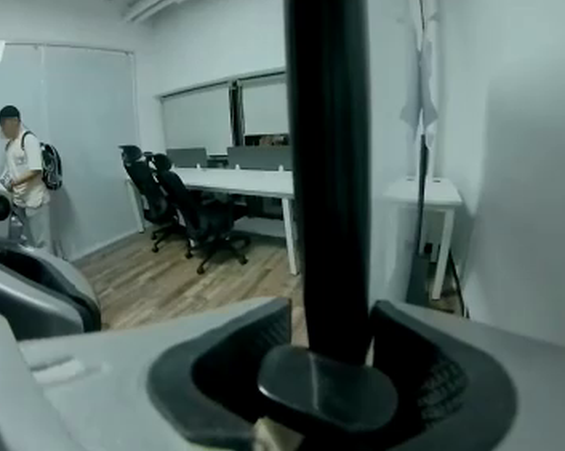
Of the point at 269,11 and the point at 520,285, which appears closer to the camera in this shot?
the point at 520,285

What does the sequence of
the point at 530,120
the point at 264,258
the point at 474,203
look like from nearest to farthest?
the point at 530,120 → the point at 474,203 → the point at 264,258

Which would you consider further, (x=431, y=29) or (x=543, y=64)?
(x=431, y=29)

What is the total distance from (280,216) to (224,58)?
2019 millimetres

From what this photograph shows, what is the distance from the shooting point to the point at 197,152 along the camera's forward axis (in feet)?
9.417

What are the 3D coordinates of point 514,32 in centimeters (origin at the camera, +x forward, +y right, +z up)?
(47.7, 87.8, 73.3)

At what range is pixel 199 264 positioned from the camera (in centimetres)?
237.1

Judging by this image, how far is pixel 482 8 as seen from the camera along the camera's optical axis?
0.695m

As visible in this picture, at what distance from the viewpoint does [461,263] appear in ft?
4.762

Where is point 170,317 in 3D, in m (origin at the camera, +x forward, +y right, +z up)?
(1.721, -0.816, -0.671)

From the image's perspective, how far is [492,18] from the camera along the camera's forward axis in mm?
621

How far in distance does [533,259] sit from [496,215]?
421mm

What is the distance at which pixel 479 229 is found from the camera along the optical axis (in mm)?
1115

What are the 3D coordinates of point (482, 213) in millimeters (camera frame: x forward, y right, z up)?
(1070, 1109, 31)

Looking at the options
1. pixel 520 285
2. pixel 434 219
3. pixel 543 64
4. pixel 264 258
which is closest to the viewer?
pixel 543 64

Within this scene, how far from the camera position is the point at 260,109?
255.1cm

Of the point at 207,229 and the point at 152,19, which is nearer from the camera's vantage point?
the point at 207,229

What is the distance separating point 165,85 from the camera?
2.863 metres

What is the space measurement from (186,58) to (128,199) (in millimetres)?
1955

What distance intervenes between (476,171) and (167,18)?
154.07 inches

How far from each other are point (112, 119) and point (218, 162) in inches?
59.06

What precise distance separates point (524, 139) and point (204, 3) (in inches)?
131.54

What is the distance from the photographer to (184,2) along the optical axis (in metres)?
2.243
